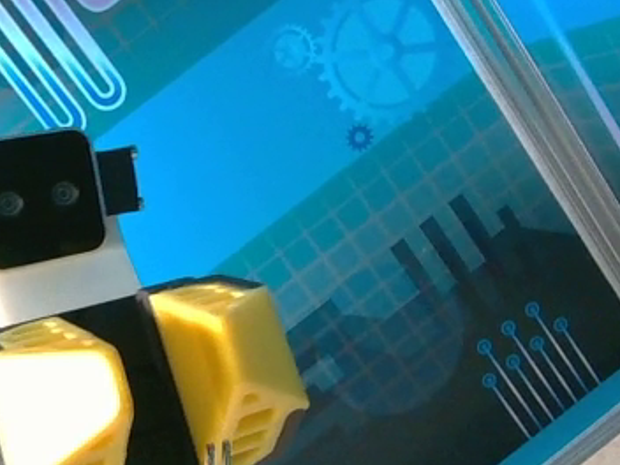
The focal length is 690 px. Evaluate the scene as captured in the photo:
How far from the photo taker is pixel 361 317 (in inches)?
32.06

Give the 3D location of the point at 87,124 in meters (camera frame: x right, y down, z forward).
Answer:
(-0.236, -0.115, 0.710)

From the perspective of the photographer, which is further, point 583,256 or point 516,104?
point 583,256

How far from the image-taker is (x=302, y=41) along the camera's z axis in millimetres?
762

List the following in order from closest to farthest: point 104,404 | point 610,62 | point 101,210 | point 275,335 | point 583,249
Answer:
point 104,404 < point 275,335 < point 101,210 < point 610,62 < point 583,249

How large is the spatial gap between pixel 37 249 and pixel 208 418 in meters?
0.085

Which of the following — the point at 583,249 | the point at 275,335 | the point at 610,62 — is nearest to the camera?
the point at 275,335

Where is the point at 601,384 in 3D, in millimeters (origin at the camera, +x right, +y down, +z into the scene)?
(357, 190, 900)

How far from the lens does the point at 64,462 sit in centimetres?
13.8

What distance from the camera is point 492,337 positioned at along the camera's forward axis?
85.7 cm

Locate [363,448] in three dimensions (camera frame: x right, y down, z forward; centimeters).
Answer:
(6.3, 25.9, 83.2)

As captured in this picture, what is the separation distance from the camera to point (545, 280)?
0.865m

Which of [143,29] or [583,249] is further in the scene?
[583,249]

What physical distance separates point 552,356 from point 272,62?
0.489m

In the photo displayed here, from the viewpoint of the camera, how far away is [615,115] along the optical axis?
744 mm

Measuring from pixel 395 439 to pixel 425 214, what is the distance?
27.2cm

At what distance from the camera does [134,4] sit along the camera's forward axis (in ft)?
2.332

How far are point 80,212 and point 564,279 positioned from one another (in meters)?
0.752

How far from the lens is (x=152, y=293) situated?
0.212m

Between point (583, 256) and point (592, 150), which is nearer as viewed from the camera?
point (592, 150)

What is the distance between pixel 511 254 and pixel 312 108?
0.969ft

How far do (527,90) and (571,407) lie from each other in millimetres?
394

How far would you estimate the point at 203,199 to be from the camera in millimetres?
753
